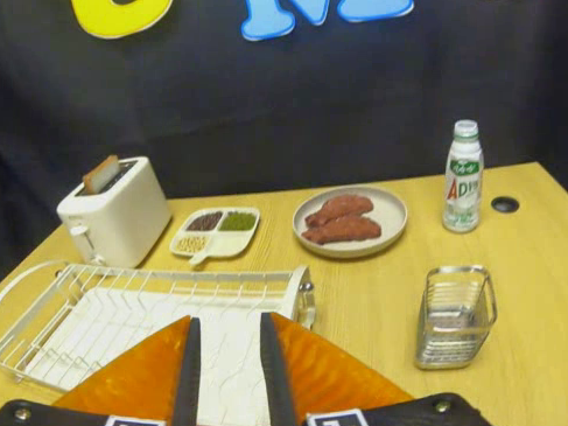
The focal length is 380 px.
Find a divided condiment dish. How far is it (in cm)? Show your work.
Position in the image: (216, 231)
Edges: (169, 241), (257, 228)
Span in pixels = √((257 - 169)² + (241 - 228)²) = 89 px
True span ≈ 17.1 cm
Distance = focal length · true span / span in pixels = 380 · 17.1 / 89 = 73.0 cm
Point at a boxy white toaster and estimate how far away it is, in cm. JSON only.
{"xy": [113, 210], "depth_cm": 62.6}
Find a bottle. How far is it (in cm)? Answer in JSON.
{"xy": [463, 176], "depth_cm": 48.5}
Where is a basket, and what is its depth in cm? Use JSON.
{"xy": [455, 315], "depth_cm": 35.0}
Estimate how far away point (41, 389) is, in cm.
39.9
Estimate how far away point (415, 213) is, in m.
0.623
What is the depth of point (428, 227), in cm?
57.1
